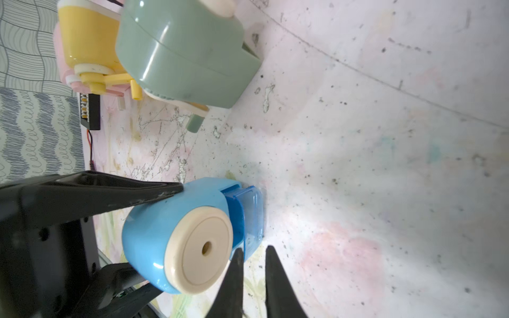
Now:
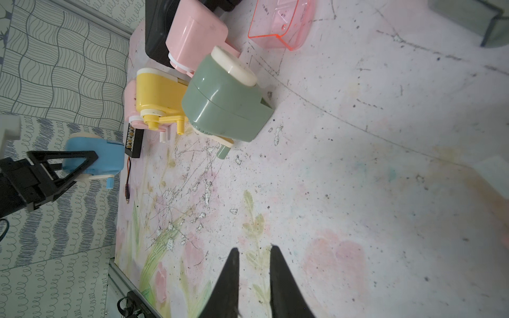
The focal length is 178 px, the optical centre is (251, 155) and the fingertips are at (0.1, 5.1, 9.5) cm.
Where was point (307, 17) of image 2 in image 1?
out of view
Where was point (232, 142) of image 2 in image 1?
[206, 109]
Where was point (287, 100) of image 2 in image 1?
[281, 45]
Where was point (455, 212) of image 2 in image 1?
out of view
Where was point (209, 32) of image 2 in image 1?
out of view
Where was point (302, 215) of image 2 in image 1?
[300, 203]
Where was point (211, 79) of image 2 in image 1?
[157, 3]
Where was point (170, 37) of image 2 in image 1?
out of view
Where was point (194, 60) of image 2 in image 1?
out of view
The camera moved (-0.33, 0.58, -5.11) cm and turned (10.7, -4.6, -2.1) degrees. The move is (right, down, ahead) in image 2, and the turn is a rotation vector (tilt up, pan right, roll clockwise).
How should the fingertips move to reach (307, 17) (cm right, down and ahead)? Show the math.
Match in image 1: out of view, so can't triangulate
Depth by eye: about 19.2 cm
Right of the camera: about 6.0 cm
Down from the camera: about -13.9 cm
Offset = (right, down, depth) - fingertips = (6.0, -13.9, 19.2) - (0.1, 5.1, 9.5) = (5.9, -19.0, 9.7) cm
Between the fingers? no
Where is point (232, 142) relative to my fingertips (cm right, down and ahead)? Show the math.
Match in image 1: (206, 109)
Lens distortion: small
Corrected for the turn = (206, 109) rotated by (-10.7, 4.6, 2.1) degrees = (223, 142)
Parallax in x = 223 - 232 = -9 px, too small to triangulate
Depth by eye: about 21.9 cm
Right of the camera = (x - centre x) * depth / focal length = (232 - 251) * 21.9 / 178 = -2.3 cm
Down from the camera = (y - centre y) * depth / focal length = (142 - 155) * 21.9 / 178 = -1.6 cm
Offset = (right, down, depth) - fingertips = (-2.3, -1.6, 21.9) - (0.1, 5.1, 9.5) = (-2.4, -6.7, 12.4) cm
Between the fingers? no
